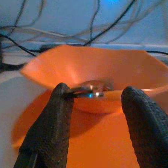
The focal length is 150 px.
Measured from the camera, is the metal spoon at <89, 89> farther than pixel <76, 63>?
no
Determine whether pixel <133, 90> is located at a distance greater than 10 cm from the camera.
no
